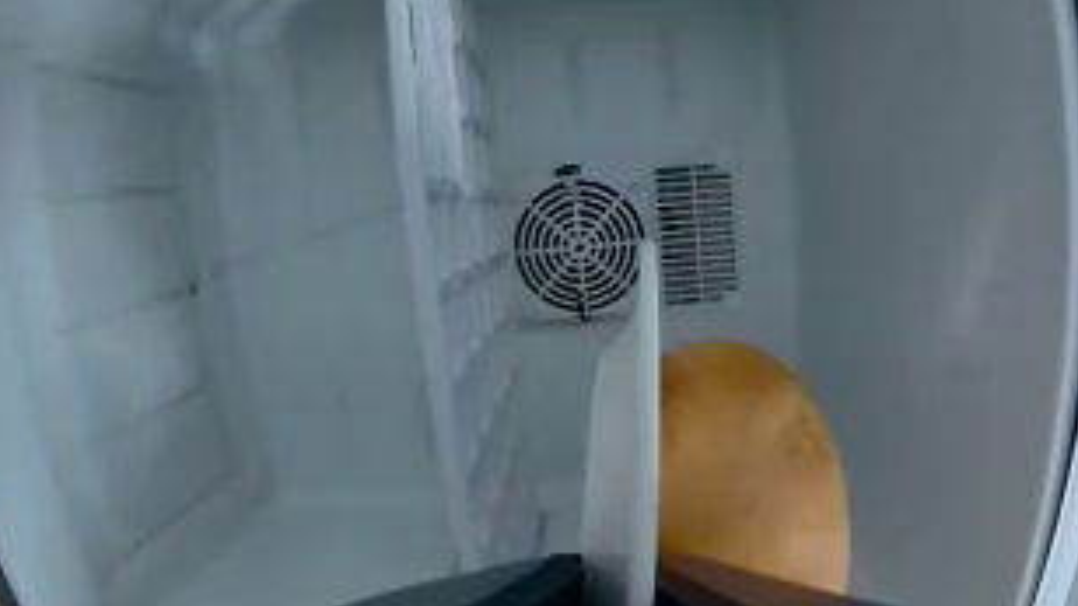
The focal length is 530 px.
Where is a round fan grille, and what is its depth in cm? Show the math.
Position in the image: (582, 236)
Edge pixels: (550, 304), (608, 188)
Apparent size = √((608 - 550)² + (304 - 188)²) = 130 px
Actual size ≈ 7.7 cm
Depth = focal length × actual size / apparent size = 530 × 7.7 / 130 = 31.4 cm
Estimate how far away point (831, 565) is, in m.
0.114
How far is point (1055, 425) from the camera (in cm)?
12.7
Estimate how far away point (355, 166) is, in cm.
30.6
